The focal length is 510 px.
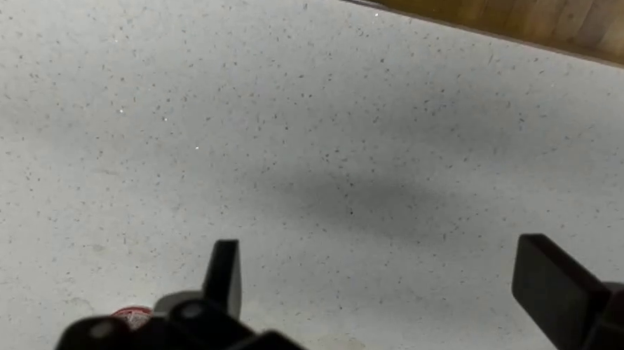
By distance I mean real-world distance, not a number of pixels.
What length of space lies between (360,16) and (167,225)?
21.6 cm

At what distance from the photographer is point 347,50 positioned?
36.1cm

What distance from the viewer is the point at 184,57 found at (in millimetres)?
355

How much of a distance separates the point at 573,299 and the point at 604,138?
0.318 m

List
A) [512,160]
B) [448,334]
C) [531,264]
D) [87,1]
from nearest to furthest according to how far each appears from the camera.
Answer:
1. [531,264]
2. [87,1]
3. [512,160]
4. [448,334]

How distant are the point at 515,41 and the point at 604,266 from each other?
21.8 cm

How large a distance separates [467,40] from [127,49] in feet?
0.767

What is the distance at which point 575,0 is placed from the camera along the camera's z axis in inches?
46.64

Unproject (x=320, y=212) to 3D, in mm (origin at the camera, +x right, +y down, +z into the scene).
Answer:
(6, 30, 411)

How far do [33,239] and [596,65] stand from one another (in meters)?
0.449

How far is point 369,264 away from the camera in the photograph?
17.11 inches

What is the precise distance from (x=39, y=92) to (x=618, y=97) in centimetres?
41.7

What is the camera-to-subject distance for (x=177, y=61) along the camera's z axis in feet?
1.167

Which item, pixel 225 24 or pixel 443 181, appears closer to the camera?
pixel 225 24

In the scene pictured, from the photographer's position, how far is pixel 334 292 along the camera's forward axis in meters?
0.445

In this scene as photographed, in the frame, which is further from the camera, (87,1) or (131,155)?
(131,155)

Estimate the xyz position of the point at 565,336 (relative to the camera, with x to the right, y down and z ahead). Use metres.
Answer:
(0.066, 0.042, 0.135)

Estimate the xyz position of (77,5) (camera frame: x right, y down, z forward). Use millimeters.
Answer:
(-156, -112, 336)

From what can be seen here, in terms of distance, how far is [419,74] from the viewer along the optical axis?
1.220 feet

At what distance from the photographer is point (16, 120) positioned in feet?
1.194

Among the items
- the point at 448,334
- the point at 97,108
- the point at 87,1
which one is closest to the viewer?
the point at 87,1

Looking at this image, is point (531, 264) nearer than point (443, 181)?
Yes

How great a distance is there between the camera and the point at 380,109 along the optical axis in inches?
14.96
